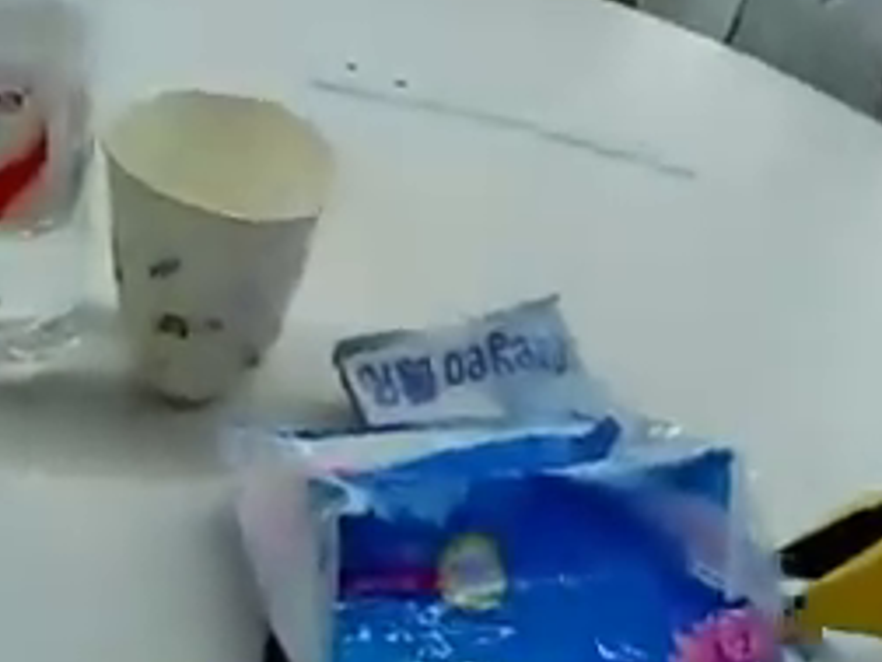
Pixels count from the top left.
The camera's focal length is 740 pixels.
### Is the paper cup neither right of the centre nor in the exact middle of the photo?
yes

### If things can only be pushed rightward in the camera's view, which of the blue packet located at [530, 597] or the paper cup should be pushed to widen the gap between them?
the blue packet

